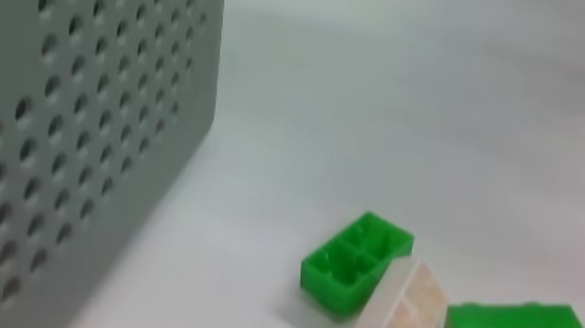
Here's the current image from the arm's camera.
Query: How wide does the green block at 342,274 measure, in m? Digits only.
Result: 0.017
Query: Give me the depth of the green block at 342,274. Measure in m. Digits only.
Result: 0.244
